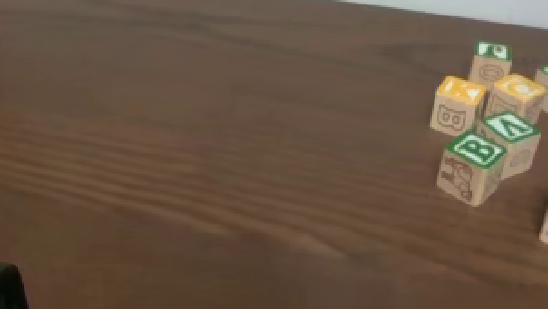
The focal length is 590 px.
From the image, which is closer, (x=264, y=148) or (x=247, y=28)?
(x=264, y=148)

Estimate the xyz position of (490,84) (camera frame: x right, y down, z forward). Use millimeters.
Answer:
(176, -57, 465)

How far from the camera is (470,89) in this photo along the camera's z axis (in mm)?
412

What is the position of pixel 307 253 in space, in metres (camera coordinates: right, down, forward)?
(0.019, 0.053, 0.331)

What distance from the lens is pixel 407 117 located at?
438 mm

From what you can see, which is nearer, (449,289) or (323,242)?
(449,289)

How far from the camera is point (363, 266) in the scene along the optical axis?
324 mm

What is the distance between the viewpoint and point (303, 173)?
0.385 metres

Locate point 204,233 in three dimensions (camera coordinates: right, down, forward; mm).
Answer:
(-38, 43, 341)

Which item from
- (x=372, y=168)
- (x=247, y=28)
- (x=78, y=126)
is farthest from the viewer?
(x=247, y=28)

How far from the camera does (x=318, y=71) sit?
1.606 ft

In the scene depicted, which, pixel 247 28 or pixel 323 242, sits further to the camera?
pixel 247 28

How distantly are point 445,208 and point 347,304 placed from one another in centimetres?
9.8

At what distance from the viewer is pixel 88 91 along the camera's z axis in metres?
0.455

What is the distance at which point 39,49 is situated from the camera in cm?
50.6

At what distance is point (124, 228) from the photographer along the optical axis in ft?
1.129

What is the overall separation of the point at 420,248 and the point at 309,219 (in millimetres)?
65

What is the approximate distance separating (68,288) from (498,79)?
0.344 meters

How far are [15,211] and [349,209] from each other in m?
0.193

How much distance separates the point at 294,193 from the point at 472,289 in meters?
0.117

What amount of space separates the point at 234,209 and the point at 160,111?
11.8cm

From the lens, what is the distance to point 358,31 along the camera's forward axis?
55.3 cm

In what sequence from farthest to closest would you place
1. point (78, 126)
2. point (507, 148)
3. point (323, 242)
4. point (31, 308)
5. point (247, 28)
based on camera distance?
point (247, 28)
point (78, 126)
point (507, 148)
point (323, 242)
point (31, 308)
